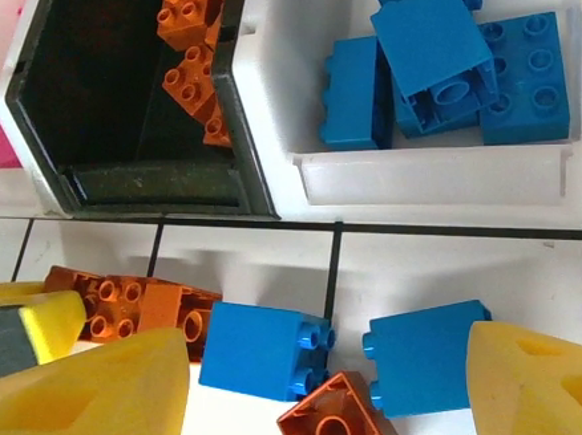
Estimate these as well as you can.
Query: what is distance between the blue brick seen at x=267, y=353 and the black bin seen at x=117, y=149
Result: Approximately 14.7cm.
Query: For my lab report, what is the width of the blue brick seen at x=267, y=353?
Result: Somewhere near 3.1cm.
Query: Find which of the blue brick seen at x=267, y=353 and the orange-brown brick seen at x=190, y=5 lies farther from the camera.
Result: The orange-brown brick.
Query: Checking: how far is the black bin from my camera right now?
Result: Around 28.2cm.
